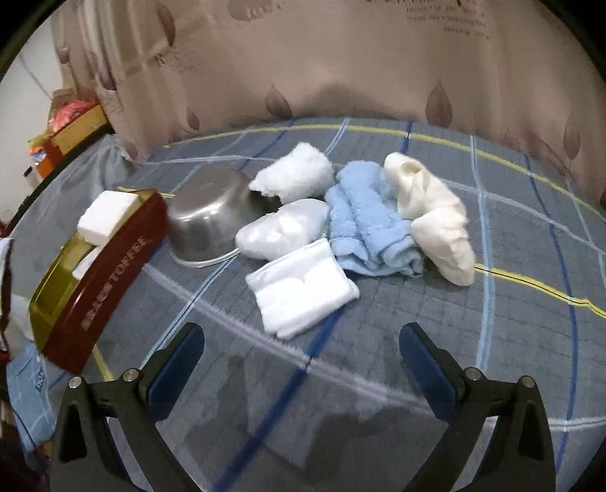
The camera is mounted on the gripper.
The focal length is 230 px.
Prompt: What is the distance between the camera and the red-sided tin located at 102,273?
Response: Looks like 6.5 in.

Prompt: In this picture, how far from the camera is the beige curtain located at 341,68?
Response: About 11.0 in.

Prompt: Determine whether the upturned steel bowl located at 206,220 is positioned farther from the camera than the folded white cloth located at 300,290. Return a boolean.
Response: true

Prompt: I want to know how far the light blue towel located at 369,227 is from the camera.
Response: About 5.7 in from the camera.

